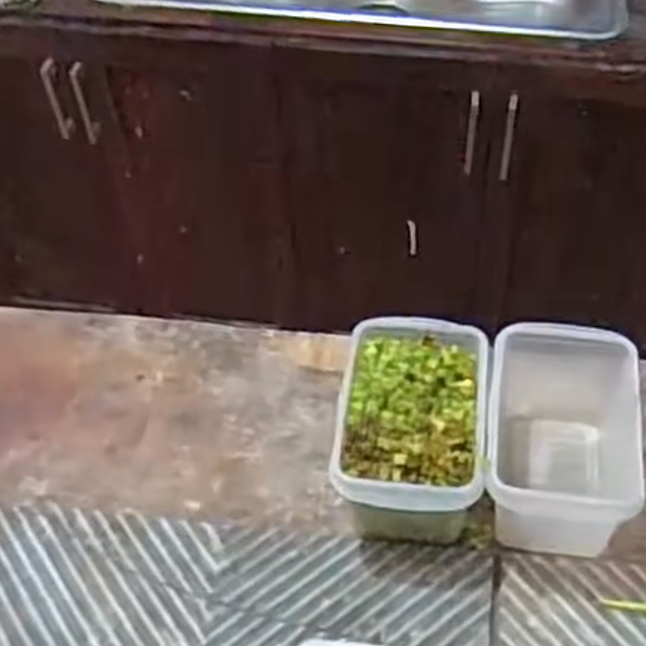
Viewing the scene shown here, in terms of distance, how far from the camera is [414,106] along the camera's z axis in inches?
56.46

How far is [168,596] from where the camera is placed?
2.201 ft

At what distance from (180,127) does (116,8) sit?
212 millimetres

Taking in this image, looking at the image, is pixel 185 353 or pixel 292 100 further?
pixel 292 100

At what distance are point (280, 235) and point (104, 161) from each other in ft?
1.068

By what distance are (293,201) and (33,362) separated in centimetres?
81.6

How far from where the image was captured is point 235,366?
2.670 ft

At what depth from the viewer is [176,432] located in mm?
776

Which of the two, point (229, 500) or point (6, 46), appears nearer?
point (229, 500)

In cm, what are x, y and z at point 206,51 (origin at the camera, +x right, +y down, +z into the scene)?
(-18.9, -44.1, 149.2)

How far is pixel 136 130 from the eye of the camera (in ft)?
5.115

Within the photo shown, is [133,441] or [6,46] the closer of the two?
[133,441]

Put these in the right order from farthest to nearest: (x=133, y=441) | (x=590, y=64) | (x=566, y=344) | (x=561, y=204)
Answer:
(x=561, y=204) > (x=590, y=64) > (x=133, y=441) > (x=566, y=344)

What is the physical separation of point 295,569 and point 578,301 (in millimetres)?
1005

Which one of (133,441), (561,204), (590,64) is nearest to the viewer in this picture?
(133,441)

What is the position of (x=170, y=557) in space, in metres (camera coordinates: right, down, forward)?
(-0.112, 0.173, 0.690)

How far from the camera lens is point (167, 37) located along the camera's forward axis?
149.4 centimetres

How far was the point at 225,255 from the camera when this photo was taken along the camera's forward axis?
1.673m

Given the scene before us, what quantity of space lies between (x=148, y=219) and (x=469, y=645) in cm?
119.4

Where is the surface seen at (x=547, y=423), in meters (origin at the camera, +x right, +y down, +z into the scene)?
(0.185, 0.083, 0.750)

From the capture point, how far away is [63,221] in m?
1.702

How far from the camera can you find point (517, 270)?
1.506 metres

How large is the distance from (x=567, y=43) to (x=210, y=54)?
57.0cm
